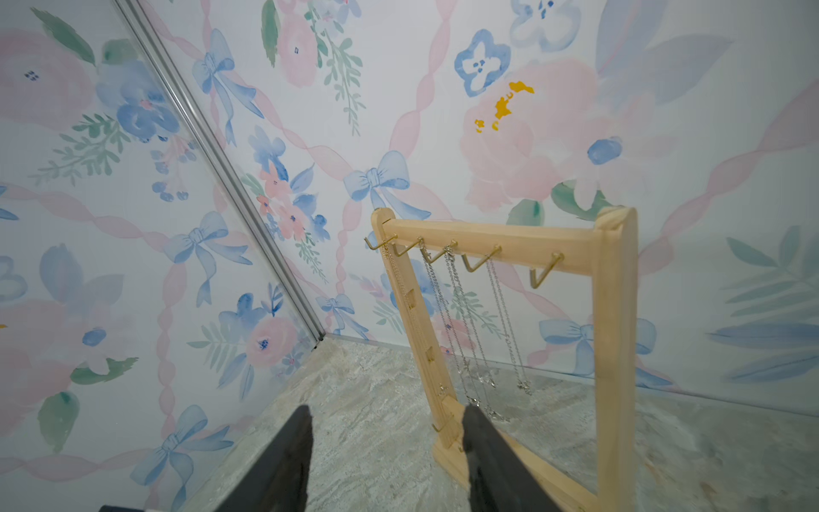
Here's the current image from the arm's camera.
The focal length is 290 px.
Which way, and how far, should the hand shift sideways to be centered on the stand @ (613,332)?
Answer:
12.4 centimeters to the right.
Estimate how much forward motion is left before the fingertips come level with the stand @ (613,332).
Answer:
6.4 centimeters.
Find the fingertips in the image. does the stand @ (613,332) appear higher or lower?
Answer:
Higher.
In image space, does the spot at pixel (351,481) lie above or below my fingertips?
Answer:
Below.
